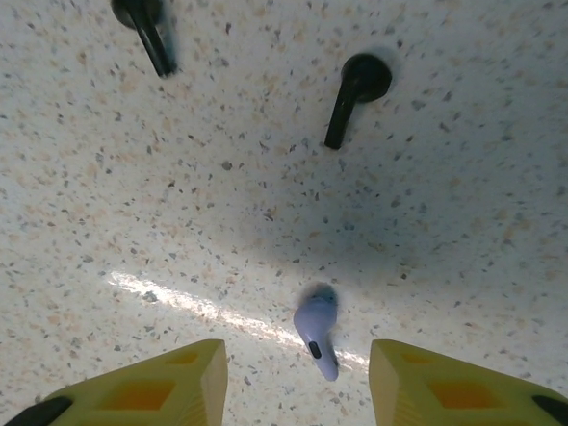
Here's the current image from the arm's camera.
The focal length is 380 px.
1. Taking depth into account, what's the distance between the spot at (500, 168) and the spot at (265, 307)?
9.8 cm
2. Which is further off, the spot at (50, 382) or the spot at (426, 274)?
the spot at (50, 382)
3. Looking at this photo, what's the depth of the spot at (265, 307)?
14.6 cm
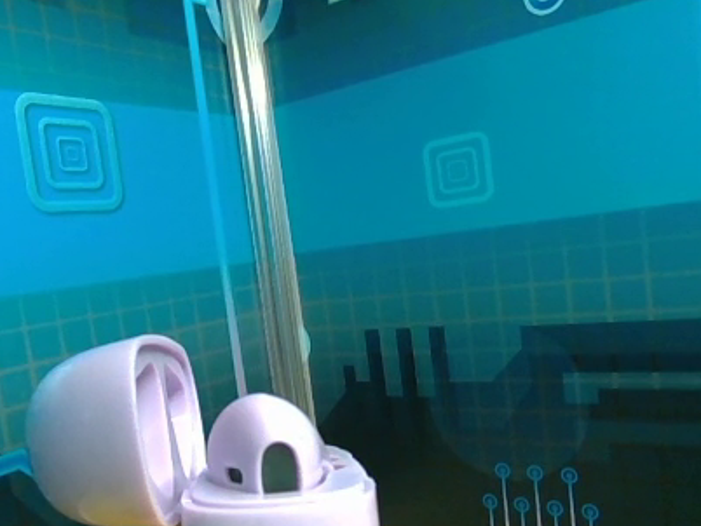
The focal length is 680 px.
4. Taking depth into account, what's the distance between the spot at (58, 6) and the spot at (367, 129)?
36.0 cm
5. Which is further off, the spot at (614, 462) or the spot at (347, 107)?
the spot at (347, 107)
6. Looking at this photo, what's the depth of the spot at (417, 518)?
83.8 cm
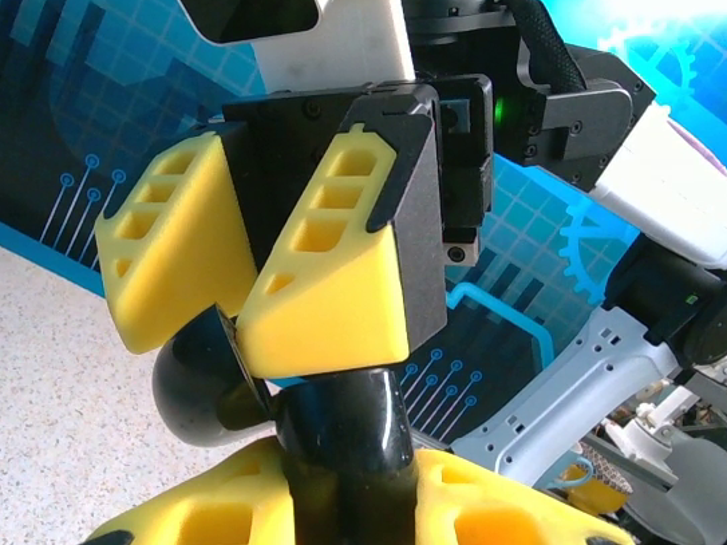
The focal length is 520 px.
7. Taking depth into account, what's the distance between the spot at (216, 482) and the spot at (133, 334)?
5.8 cm
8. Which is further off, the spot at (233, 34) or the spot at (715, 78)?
the spot at (715, 78)
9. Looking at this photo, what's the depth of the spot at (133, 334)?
12.0 cm
